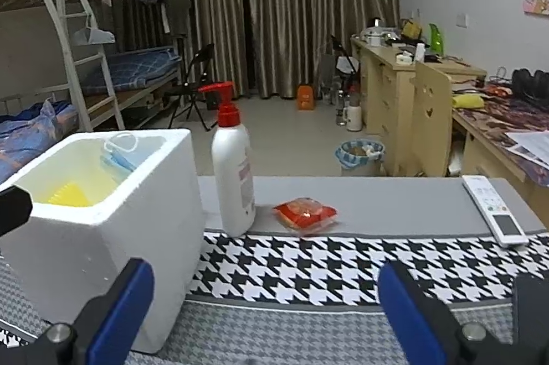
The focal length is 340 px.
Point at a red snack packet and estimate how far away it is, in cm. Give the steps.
Location: (302, 213)
Endpoints: (276, 215), (336, 215)
Size in the image = 336 - 276 = 60 px
True size ≈ 8.3 cm
Depth = focal length · true size / size in the image = 340 · 8.3 / 60 = 47.0 cm
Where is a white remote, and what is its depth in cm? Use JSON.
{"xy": [502, 223], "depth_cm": 38.8}
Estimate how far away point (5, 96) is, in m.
2.190
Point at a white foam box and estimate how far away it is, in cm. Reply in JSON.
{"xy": [68, 253], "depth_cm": 22.7}
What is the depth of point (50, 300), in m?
0.274
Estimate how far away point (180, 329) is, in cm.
31.3
